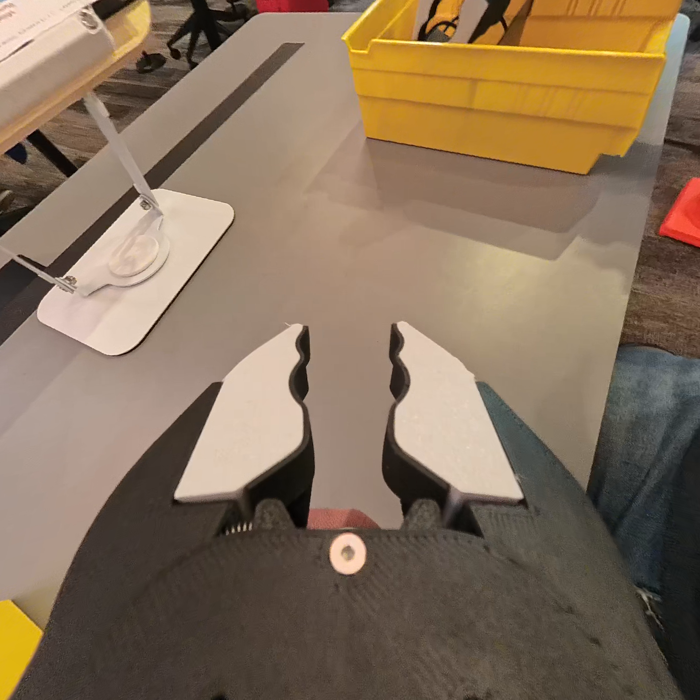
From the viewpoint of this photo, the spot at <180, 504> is 0.06m away.
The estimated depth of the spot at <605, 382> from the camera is 0.22m.
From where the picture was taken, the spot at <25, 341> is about 0.33m away.
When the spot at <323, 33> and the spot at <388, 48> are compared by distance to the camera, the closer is the spot at <388, 48>.
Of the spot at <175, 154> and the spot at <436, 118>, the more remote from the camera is the spot at <175, 154>.
